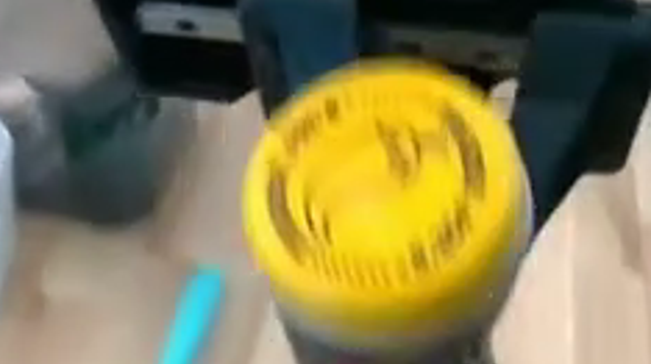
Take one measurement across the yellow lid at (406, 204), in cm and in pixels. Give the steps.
Actual span ≈ 4.8 cm
Endpoints: (254, 263), (522, 161)
Span in the image = sqrt((522 - 254)^2 + (263 - 161)^2) = 287 px
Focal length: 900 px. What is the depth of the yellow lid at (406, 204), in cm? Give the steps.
Distance from the camera = focal length * actual span / span in the image = 900 * 4.8 / 287 = 15.1 cm
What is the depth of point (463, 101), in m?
0.158
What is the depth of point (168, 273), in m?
0.533
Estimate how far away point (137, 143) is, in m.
0.514
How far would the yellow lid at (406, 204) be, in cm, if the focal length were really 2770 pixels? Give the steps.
Distance from the camera = focal length * actual span / span in the image = 2770 * 4.8 / 287 = 46.3 cm
